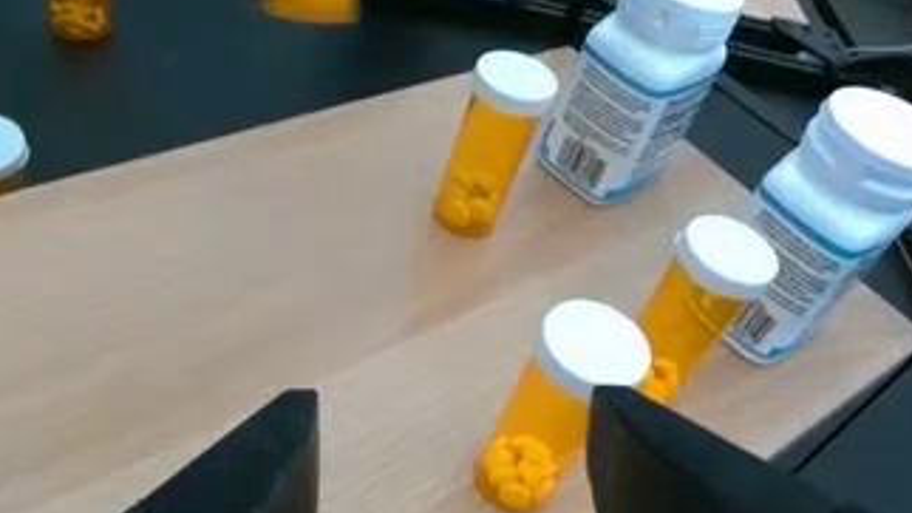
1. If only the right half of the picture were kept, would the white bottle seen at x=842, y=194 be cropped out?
no
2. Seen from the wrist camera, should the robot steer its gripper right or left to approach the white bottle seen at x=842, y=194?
right
